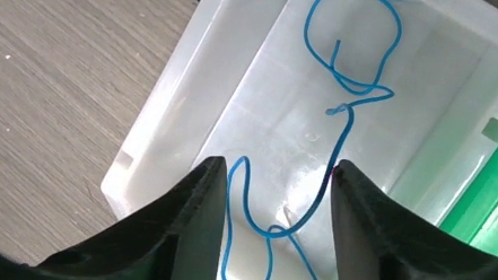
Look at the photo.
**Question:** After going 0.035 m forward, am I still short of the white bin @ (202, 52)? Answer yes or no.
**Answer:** Yes

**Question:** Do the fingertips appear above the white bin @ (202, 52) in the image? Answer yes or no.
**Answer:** No

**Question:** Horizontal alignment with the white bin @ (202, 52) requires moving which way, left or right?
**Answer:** left

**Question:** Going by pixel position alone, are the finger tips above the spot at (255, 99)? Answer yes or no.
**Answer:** No

